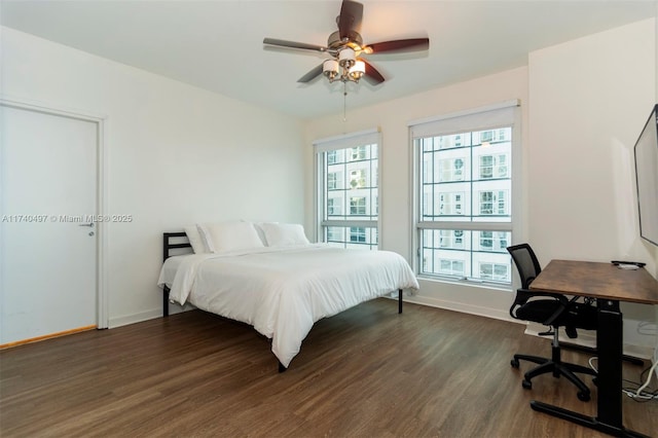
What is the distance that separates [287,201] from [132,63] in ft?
8.77

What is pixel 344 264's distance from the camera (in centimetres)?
297

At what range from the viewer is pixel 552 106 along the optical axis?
307 centimetres

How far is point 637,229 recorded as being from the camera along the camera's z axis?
2.66m

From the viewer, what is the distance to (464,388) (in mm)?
2170

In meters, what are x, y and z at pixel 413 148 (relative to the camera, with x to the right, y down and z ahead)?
(1.12, -0.93, 4.30)

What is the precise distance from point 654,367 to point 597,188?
142 centimetres

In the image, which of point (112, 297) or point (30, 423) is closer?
point (30, 423)

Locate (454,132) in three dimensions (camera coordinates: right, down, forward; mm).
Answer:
(1506, -1039, 3908)

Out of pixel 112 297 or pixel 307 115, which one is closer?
pixel 112 297

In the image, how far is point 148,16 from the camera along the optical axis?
2602mm

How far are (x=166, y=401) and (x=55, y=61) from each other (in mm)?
3154

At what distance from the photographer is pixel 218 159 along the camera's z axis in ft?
14.2

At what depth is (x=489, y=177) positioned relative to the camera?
12.4 ft

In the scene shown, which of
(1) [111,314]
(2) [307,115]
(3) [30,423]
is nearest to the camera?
(3) [30,423]

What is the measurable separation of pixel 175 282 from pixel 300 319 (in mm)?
1652

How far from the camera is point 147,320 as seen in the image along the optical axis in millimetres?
3605

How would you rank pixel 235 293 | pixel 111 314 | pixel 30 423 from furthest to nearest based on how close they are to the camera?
pixel 111 314
pixel 235 293
pixel 30 423

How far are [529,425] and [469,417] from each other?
0.31 metres

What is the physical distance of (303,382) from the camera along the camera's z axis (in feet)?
7.37

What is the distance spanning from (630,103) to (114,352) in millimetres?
4784

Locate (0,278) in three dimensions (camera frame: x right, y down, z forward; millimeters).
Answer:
(-2772, 499, 2758)
